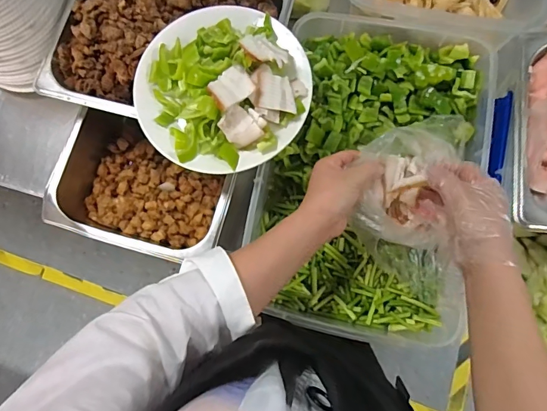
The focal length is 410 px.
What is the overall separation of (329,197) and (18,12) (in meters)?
0.523

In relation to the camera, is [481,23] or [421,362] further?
[421,362]

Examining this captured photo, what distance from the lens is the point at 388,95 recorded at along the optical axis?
0.584 metres

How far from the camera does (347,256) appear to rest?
58.0cm

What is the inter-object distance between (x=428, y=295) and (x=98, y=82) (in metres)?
0.523

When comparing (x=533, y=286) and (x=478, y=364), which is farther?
(x=533, y=286)

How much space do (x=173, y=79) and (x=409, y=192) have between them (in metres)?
0.311

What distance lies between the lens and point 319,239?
0.441m

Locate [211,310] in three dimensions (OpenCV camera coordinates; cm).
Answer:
(-5.6, 9.2, 36.2)

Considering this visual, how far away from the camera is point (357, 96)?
587 mm

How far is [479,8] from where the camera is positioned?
0.658m

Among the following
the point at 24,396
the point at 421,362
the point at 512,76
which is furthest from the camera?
the point at 421,362

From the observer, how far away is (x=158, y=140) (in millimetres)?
488

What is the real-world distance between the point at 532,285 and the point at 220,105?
503 millimetres

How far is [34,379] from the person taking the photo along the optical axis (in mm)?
288

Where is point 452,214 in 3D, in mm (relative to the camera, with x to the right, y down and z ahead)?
(176, 8, 417)

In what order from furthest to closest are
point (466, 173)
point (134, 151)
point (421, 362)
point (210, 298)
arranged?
point (421, 362) → point (134, 151) → point (466, 173) → point (210, 298)

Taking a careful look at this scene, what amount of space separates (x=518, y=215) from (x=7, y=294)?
5.356 ft

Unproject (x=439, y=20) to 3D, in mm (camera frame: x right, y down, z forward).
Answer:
(236, -265, 592)

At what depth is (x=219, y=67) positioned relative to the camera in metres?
0.472

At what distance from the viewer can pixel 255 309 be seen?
0.407 metres

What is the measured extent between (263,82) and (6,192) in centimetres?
154.1

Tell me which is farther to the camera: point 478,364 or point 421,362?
point 421,362
